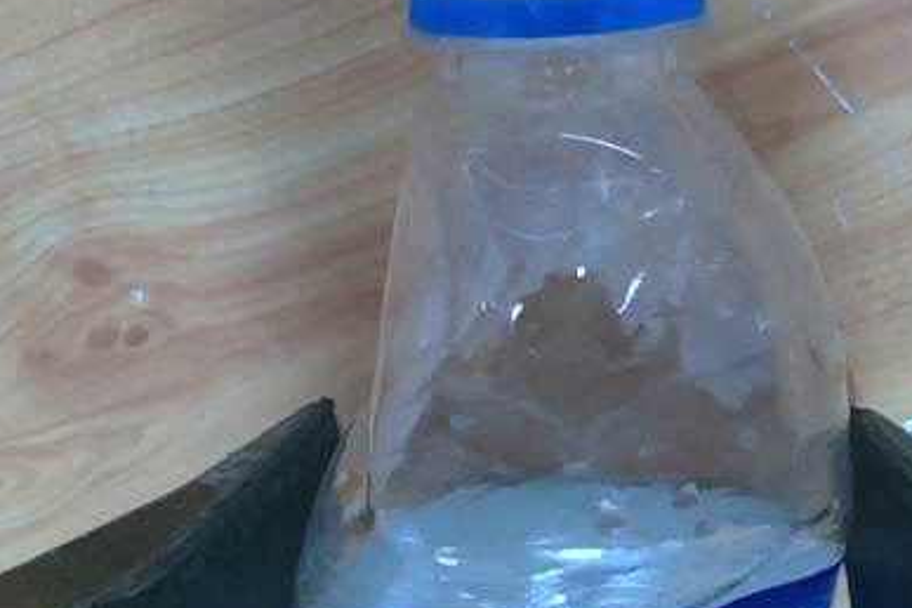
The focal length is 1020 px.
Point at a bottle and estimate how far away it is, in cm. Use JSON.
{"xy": [578, 538], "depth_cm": 11.4}
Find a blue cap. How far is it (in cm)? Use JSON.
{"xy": [646, 5], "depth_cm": 11.7}
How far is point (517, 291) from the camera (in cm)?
11.9
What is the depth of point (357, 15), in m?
0.130
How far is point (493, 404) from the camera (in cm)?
11.8
